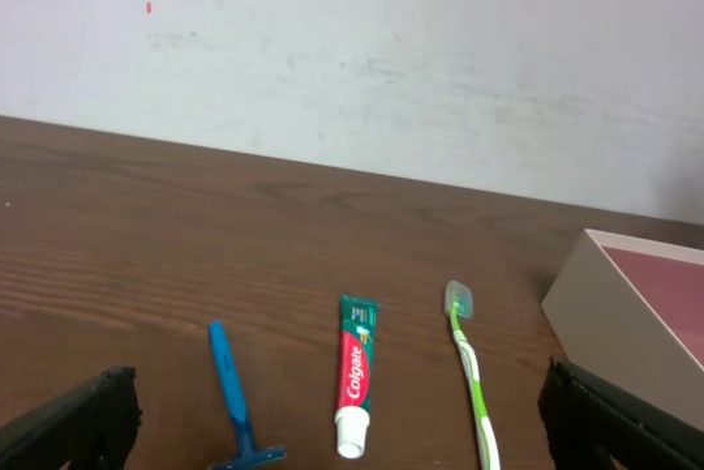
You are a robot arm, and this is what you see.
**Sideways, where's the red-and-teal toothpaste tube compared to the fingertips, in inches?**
right by 0.9

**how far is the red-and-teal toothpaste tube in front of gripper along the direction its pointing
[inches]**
8.6

